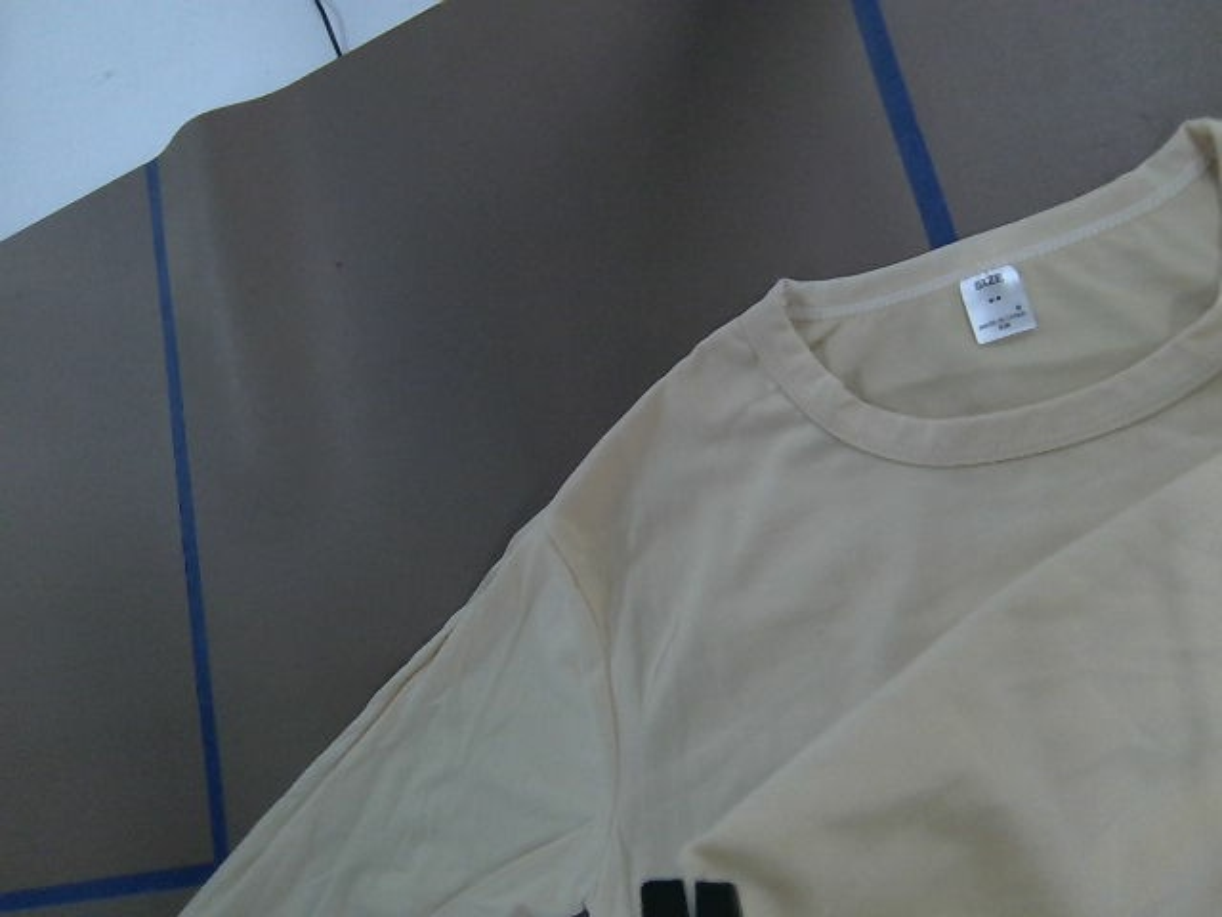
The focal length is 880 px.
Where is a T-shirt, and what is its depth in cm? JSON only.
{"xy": [850, 639], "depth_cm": 32.6}
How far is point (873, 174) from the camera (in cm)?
35.4
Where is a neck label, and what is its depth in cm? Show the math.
Location: (995, 300)
Endpoints: (986, 272), (1007, 336)
Apparent size = √((1007 − 986)² + (336 − 272)²) = 67 px
Real size ≈ 2.5 cm
Depth = focal length × real size / apparent size = 880 × 2.5 / 67 = 32.8 cm
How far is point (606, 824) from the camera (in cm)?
35.8
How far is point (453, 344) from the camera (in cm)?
42.2
